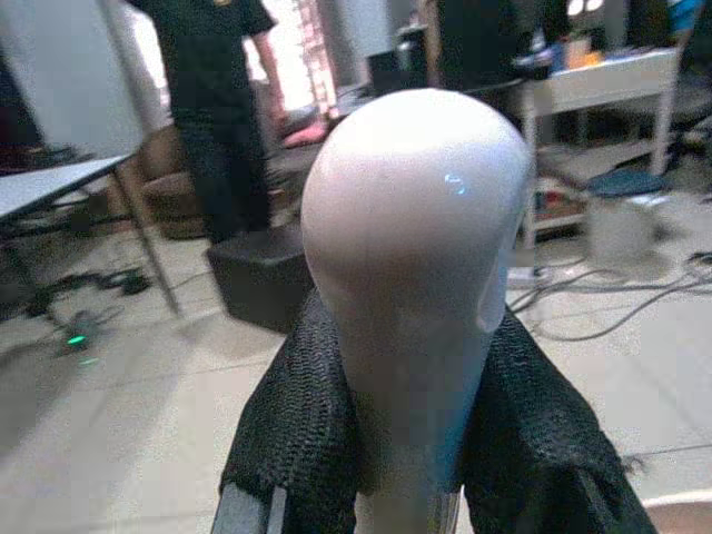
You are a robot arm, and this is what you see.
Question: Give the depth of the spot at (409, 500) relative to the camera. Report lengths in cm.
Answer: The z-distance from the camera to the spot at (409, 500) is 7.4 centimeters.

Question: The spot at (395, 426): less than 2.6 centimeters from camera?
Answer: No

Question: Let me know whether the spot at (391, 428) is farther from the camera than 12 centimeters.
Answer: No

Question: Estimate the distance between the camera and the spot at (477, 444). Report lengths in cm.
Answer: The distance from the camera to the spot at (477, 444) is 7.1 centimeters.

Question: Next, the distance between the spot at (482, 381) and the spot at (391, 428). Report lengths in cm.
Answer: The distance separating the spot at (482, 381) and the spot at (391, 428) is roughly 1.6 centimeters.

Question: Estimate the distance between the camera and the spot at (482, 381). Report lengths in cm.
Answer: In this image, the depth of the spot at (482, 381) is roughly 6.9 centimeters.

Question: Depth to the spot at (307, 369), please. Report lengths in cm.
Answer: The camera depth at the spot at (307, 369) is 6.3 centimeters.

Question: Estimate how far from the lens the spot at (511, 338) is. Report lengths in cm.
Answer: In camera coordinates, the spot at (511, 338) has a depth of 6.9 centimeters.

